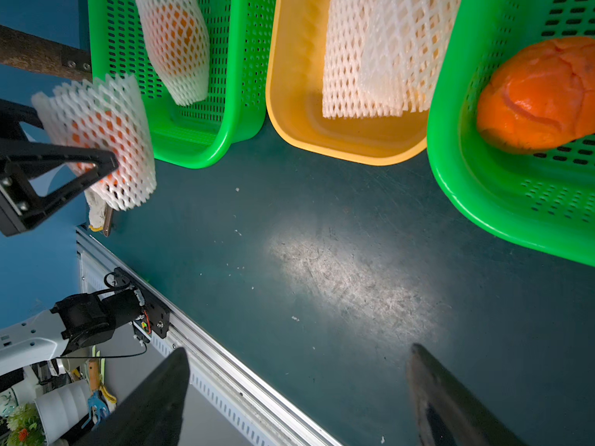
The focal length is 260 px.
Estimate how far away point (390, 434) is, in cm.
31.2
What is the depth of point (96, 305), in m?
0.491
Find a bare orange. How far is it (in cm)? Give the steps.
Position in the image: (550, 92)
Opposite edges: (532, 45), (568, 142)
Size in pixels = √((568 - 532)² + (142 - 45)²) = 103 px
Actual size ≈ 5.9 cm
Depth = focal length · actual size / size in pixels = 260 · 5.9 / 103 = 14.9 cm
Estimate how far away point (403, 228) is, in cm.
27.1
